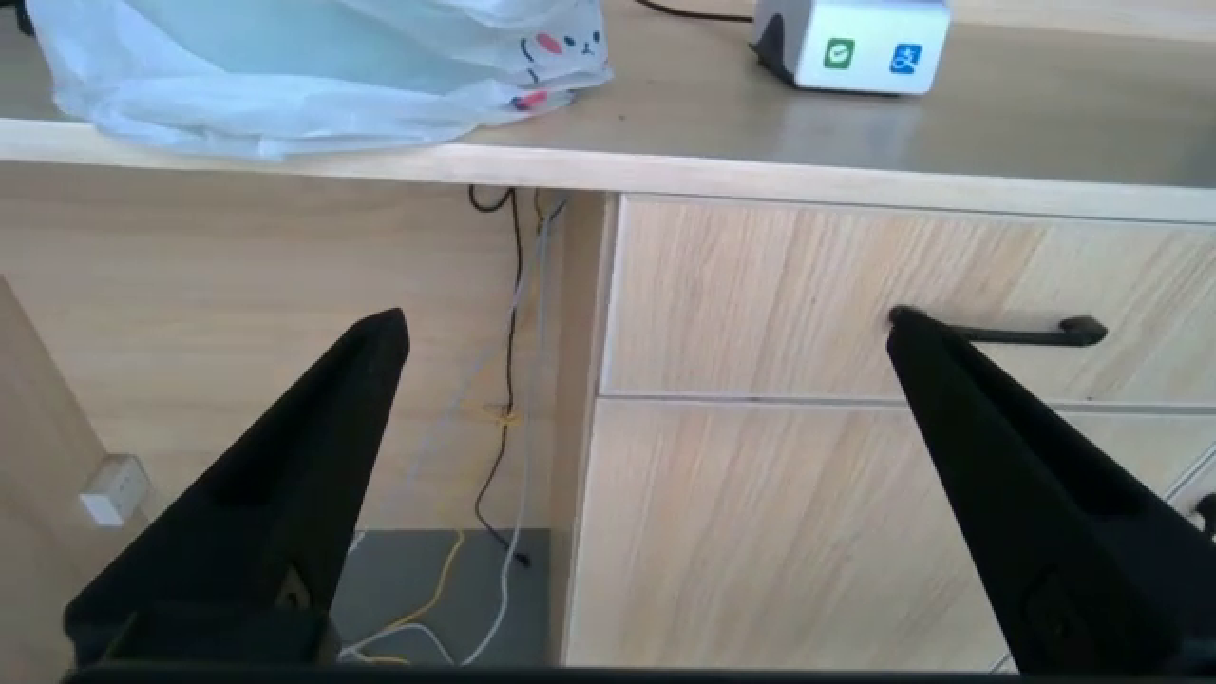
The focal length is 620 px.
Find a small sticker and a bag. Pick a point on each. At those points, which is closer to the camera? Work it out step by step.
Small sticker: at (838, 56), depth ≈ 38.7 cm
Bag: at (255, 78), depth ≈ 22.8 cm
Comparison: 22.8 < 38.7
Answer: bag
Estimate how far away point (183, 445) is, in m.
1.029
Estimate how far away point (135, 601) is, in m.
0.065
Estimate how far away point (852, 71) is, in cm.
39.3
